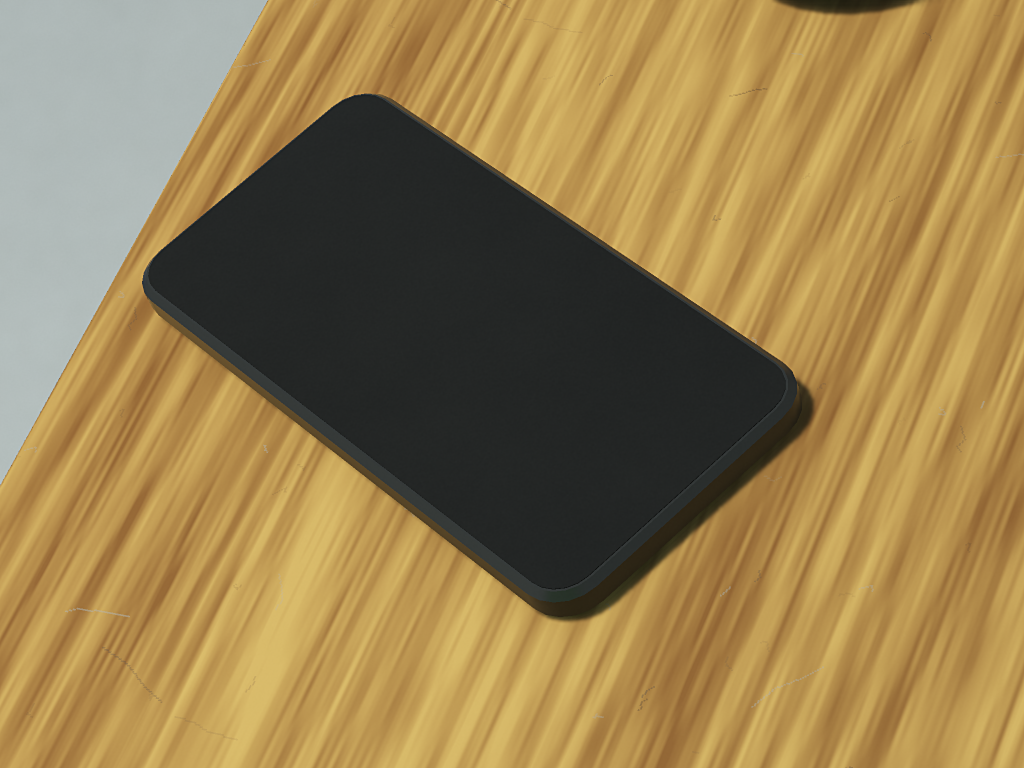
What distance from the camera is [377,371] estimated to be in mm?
766

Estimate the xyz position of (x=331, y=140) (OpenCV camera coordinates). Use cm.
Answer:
(-4.0, -5.4, 81.3)

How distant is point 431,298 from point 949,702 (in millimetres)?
154

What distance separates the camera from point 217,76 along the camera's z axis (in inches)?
70.09

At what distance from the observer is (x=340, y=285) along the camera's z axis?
30.88 inches

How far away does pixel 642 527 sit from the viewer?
72.1 centimetres

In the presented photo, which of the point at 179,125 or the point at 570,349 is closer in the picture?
the point at 570,349

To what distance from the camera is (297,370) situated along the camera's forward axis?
0.772m

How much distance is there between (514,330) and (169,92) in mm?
1041

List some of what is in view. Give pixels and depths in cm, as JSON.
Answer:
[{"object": "phone", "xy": [473, 351], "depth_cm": 76.2}]

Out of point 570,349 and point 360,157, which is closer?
point 570,349

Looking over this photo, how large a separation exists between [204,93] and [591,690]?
3.596 ft

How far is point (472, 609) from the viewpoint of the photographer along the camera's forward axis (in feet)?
2.396

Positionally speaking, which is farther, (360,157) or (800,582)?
(360,157)

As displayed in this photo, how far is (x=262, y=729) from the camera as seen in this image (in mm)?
726

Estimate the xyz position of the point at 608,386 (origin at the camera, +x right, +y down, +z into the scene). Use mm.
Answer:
(20, 1, 746)

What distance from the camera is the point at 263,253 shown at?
31.37 inches

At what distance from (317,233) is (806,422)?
0.406ft
